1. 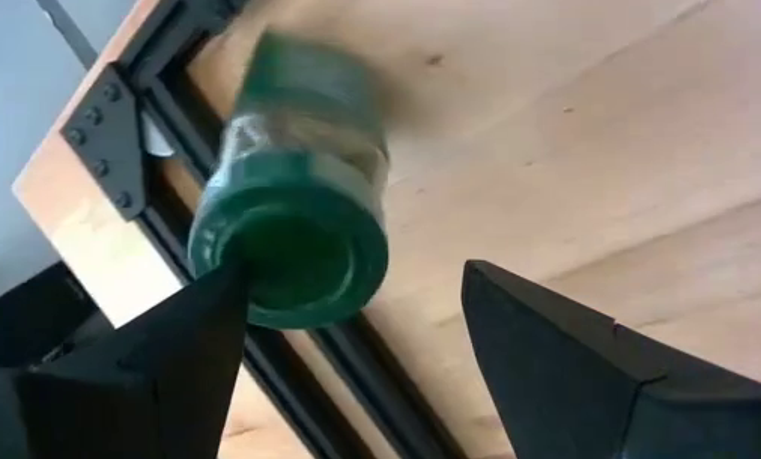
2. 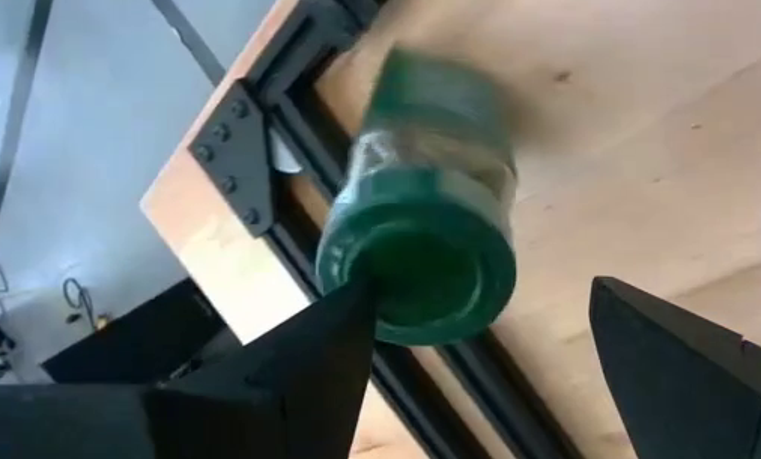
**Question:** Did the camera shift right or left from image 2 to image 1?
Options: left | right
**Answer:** right

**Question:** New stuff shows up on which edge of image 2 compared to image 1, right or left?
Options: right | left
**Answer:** left

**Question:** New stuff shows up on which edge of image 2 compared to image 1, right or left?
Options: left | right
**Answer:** left

